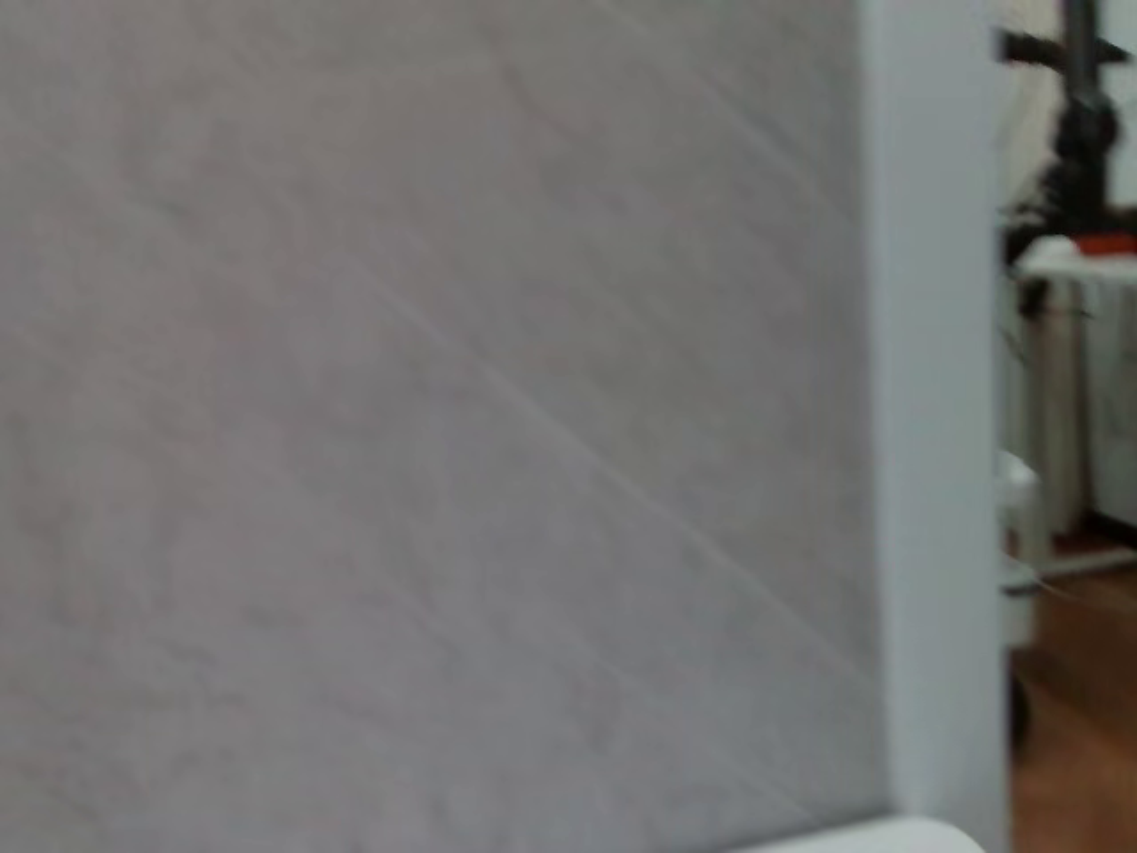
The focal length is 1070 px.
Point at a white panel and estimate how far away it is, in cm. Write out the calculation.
Location: (935, 445)
Edges: (873, 427), (995, 425)
Size in the image = sqrt((995 - 873)**2 + (427 - 425)**2) = 122 px
Actual size ~ 6.1 cm
Distance from the camera = focal length * actual size / size in the image = 1070 * 6.1 / 122 = 53.5 cm
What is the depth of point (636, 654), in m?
0.515
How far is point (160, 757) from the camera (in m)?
0.480
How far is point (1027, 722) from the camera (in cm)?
191.4
